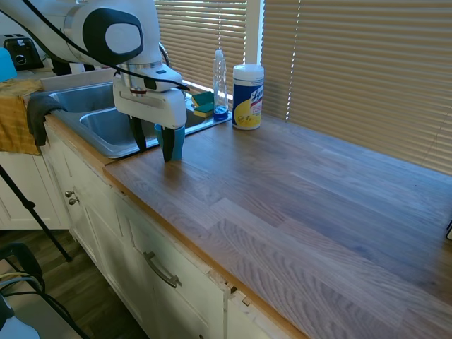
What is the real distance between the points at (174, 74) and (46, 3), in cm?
23.2
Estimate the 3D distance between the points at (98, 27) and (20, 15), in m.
0.128
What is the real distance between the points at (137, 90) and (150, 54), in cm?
7.8
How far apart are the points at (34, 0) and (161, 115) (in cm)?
26.6
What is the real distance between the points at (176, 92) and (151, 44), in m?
0.096
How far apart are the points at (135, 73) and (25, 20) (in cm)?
18.0
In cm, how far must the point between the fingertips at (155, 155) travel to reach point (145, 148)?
4.0
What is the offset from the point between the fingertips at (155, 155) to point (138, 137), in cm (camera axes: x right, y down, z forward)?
-4.0, -4.2, -0.9
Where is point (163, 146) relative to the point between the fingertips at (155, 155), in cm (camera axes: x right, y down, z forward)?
3.1, -1.6, -5.2
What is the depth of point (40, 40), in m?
0.474
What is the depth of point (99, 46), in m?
0.430
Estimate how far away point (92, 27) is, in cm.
41.7
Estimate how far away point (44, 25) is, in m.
0.457
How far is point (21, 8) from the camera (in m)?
0.425
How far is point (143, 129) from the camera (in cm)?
67.4
